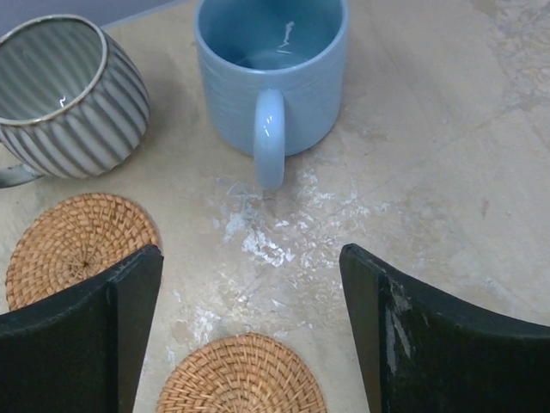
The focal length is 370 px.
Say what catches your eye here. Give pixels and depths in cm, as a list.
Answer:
- wicker coaster (241, 377): 21.8 cm

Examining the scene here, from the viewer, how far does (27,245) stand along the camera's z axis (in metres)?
0.252

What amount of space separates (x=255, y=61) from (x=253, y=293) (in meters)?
0.182

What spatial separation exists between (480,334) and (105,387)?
0.278ft

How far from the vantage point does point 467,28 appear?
0.323 meters

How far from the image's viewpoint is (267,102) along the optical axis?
0.207 meters

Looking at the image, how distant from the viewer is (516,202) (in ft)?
0.862

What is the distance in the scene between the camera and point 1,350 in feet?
0.172

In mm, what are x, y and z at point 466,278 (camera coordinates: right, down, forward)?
(122, 46, 244)

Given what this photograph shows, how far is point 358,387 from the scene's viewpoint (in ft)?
0.722

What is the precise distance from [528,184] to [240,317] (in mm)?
218

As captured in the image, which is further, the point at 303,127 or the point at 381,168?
the point at 381,168

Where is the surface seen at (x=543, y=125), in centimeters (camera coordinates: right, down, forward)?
(19.9, -6.0, 28.6)

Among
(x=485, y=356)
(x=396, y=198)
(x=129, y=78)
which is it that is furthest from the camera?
(x=396, y=198)

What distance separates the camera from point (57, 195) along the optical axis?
27.1 centimetres

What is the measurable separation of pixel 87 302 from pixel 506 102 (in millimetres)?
321

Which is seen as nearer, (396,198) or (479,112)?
(396,198)

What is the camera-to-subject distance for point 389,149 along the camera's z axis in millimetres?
280
